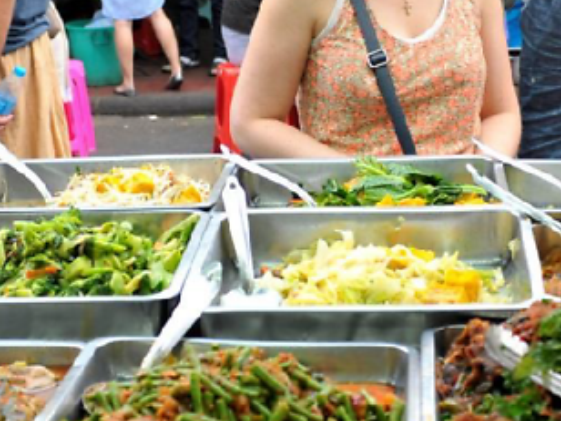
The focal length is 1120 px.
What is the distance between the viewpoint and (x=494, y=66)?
142 inches

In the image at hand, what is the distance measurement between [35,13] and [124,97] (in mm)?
5291

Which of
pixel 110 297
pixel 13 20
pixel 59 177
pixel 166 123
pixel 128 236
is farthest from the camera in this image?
pixel 166 123

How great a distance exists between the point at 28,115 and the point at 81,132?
4.92ft

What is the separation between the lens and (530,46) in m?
3.78

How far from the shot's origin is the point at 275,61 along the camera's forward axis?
3364 millimetres

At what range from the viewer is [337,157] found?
334 centimetres

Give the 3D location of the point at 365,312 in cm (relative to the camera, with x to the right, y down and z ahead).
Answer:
(18, 21, 233)

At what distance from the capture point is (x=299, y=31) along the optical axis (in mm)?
3344

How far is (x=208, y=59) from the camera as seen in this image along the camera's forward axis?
12.2m

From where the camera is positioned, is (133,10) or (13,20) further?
(133,10)

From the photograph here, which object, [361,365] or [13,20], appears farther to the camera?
[13,20]

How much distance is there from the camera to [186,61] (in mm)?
11838

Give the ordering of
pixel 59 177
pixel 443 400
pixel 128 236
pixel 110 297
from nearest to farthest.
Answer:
pixel 443 400 < pixel 110 297 < pixel 128 236 < pixel 59 177

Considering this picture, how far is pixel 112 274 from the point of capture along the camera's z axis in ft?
8.75

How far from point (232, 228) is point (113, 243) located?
11.4 inches

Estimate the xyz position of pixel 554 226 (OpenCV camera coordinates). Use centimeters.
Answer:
(69, 4, 277)

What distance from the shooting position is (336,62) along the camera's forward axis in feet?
10.9

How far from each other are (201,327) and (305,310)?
0.22m

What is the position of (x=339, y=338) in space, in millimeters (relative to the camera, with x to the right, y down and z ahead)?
(125, 269, 2369)

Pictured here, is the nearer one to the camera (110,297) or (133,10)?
(110,297)

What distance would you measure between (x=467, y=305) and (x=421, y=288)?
0.22 meters

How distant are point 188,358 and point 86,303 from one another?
34 centimetres
